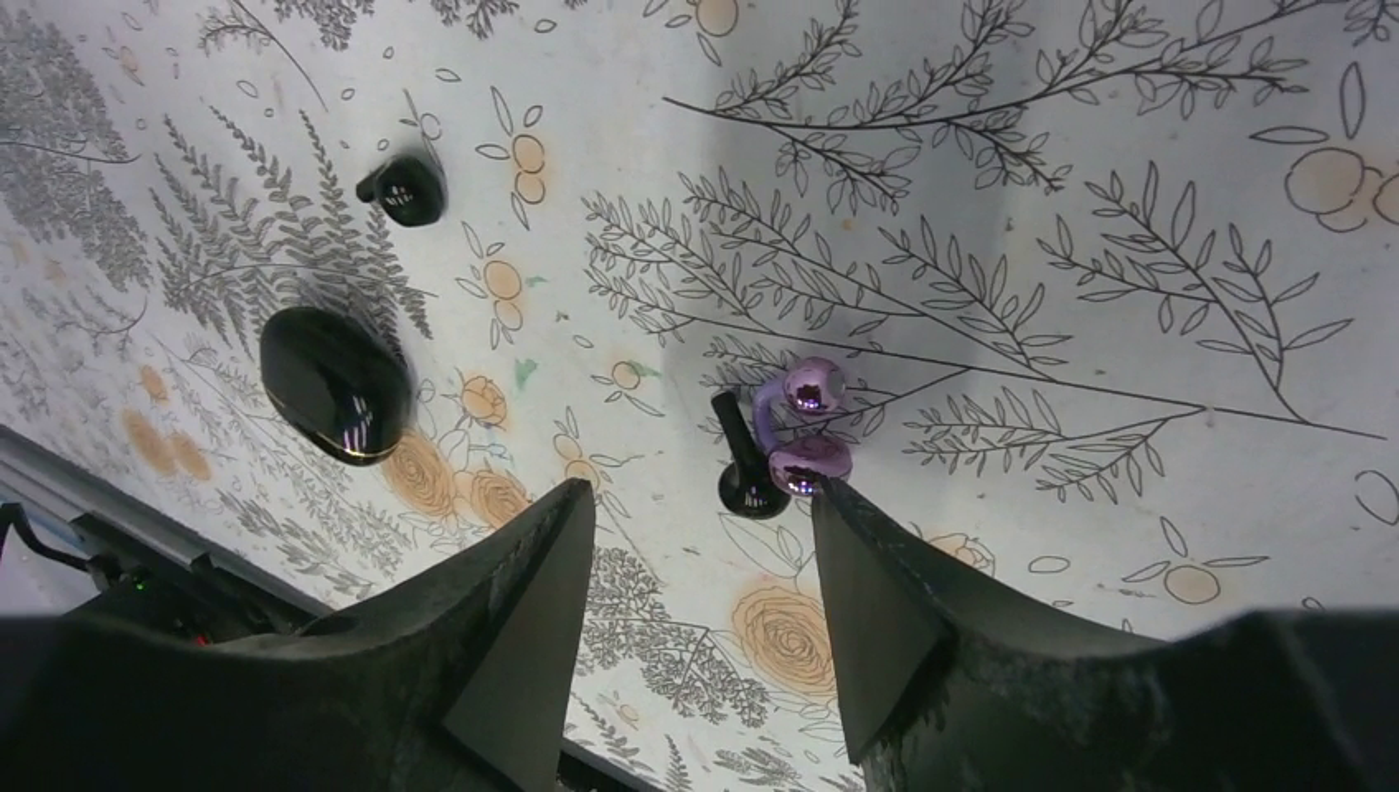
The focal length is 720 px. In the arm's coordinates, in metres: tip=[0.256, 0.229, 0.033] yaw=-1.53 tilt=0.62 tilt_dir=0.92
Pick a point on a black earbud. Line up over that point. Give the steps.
Black earbud: pixel (400, 185)
Going straight down, the gripper lands at: (746, 445)
Gap right in the picture ~ -0.096 m
Gap up in the picture ~ 0.052 m
Picture right, in the arm's axes = (cos(yaw), sin(yaw)) = (cos(-1.53), sin(-1.53)) = (0.041, -0.999)
Picture up, in the arm's axes = (-sin(yaw), cos(yaw)) = (0.999, 0.041)
Move = gap right * picture right + gap up * picture up = -0.096 * (0.041, -0.999) + 0.052 * (0.999, 0.041) = (0.048, 0.098) m
Target = tip + move = (0.256, 0.229) + (0.048, 0.098) = (0.304, 0.327) m
Length of the move = sqrt(0.048**2 + 0.098**2) = 0.109 m
Lined up already (within 0.02 m)? 0.109 >= 0.02, so no
